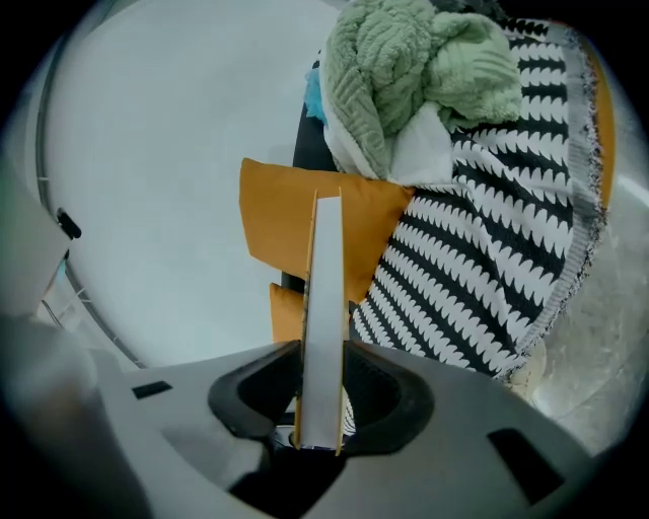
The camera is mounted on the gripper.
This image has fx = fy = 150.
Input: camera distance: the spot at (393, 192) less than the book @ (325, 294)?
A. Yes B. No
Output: B.
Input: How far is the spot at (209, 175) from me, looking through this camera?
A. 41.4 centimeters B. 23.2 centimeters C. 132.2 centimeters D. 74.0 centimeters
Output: A.
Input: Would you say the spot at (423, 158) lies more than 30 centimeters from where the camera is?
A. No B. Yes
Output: A.
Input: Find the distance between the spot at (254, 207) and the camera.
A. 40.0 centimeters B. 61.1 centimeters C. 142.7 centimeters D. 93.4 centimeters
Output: A.
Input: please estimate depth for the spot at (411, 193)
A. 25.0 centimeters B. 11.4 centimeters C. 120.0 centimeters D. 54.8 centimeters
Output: A.
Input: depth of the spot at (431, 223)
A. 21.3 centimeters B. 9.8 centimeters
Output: A.
